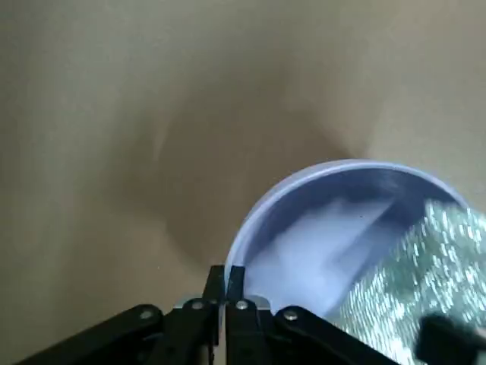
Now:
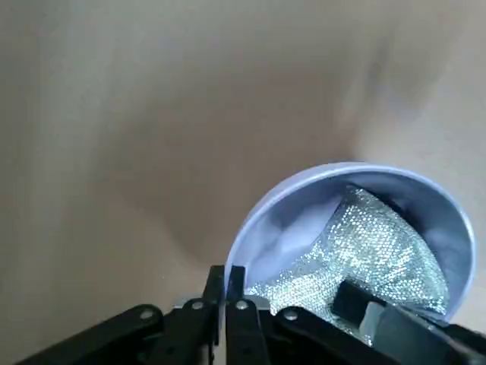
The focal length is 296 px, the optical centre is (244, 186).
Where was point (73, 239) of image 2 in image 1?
[67, 231]
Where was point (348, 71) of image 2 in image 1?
[339, 50]
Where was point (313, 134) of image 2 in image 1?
[306, 116]
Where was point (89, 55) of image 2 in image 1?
[75, 42]
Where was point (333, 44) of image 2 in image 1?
[323, 22]
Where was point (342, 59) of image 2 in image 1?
[332, 37]
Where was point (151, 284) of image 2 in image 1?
[147, 276]
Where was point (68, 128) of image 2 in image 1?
[58, 116]
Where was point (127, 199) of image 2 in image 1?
[119, 188]
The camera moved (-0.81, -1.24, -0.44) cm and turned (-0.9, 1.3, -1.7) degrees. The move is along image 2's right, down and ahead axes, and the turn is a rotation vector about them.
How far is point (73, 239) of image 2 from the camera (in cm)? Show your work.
Same point in image 1: (67, 231)
Lens distortion: small
Without the rotation = (67, 231) rotated by (0.9, -1.3, 1.7) degrees = (57, 221)
Shift in y = 221 - 239 = -18 px
Pixels from centre = 221 - 186 = 35 px
Depth = (focal length · move down - pixels from centre · move ahead) / shift = (296 · (-1.24) - 35 · (-0.44)) / (-18) = (-367.04 - (-15.4)) / (-18) = -351.64 / (-18) = 19.5 cm
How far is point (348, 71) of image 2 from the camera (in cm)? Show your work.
Same point in image 1: (339, 50)
Lens distortion: small
Without the rotation = (339, 50) rotated by (0.9, -1.3, 1.7) degrees = (336, 48)
Shift in y = 48 - 71 = -23 px
Pixels from centre = 48 - 186 = -138 px
Depth = (focal length · move down - pixels from centre · move ahead) / shift = (296 · (-1.24) - (-138) · (-0.44)) / (-23) = (-367.04 - 60.72) / (-23) = -427.76 / (-23) = 18.6 cm
